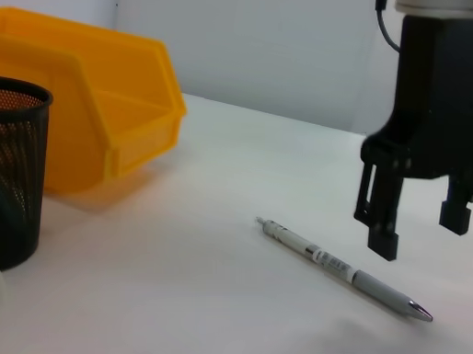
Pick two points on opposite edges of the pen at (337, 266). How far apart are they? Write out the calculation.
Actual size ≈ 14.7 cm
Endpoints: (257, 219), (430, 321)
Size in pixels = √((430 − 257)² + (321 − 219)²) = 201 px
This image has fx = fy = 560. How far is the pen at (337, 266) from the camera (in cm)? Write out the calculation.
Distance = focal length × actual size / size in pixels = 560 × 14.7 / 201 = 41.0 cm
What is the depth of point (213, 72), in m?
0.878
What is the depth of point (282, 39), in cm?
83.6
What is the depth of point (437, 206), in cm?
56.9
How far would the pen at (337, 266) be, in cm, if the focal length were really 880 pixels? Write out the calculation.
Distance = focal length × actual size / size in pixels = 880 × 14.7 / 201 = 64.4 cm
